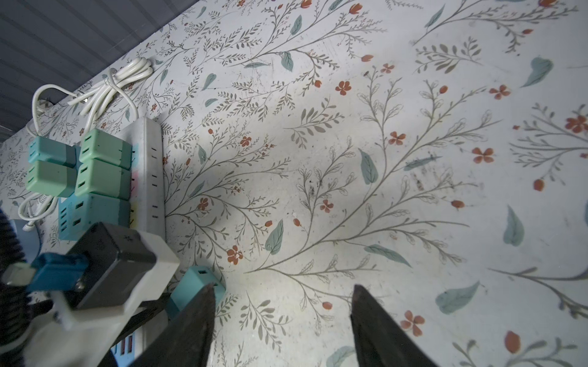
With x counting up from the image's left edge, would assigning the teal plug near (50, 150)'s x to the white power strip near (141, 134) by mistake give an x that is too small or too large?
too small
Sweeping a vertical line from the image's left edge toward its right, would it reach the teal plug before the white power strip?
yes
